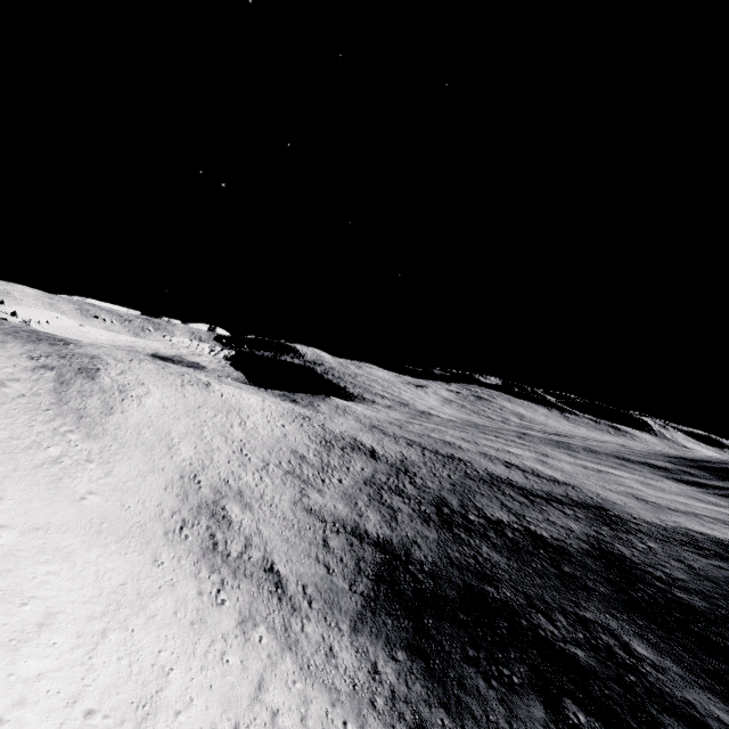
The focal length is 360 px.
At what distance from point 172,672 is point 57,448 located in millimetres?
25306

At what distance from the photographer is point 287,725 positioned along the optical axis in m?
21.3

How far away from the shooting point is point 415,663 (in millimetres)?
29562

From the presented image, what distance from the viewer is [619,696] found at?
27.9m

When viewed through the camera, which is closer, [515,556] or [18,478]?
[18,478]

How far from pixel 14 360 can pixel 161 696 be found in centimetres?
4533

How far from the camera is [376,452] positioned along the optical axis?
2970 inches

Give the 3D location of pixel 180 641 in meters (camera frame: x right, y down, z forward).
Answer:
(-12.07, 18.20, 23.92)

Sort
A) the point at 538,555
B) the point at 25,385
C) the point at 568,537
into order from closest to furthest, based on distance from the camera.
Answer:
1. the point at 25,385
2. the point at 538,555
3. the point at 568,537

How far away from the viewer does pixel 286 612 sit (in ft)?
104

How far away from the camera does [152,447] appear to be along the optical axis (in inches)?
1740

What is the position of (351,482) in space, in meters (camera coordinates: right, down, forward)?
(-2.10, 18.90, 58.44)

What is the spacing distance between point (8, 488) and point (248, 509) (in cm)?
2142

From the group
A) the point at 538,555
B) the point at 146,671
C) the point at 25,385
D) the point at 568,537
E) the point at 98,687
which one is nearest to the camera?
the point at 98,687

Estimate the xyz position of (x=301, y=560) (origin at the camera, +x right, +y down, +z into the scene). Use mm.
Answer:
(-6612, 20552, 38125)

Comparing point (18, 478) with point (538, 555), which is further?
point (538, 555)

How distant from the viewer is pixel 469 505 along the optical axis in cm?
5950

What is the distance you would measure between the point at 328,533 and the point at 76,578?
25.3 m

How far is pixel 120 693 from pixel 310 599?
18143 millimetres

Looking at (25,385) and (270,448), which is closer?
(25,385)

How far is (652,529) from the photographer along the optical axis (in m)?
59.7

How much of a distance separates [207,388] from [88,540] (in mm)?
42550

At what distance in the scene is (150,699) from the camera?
18.8m
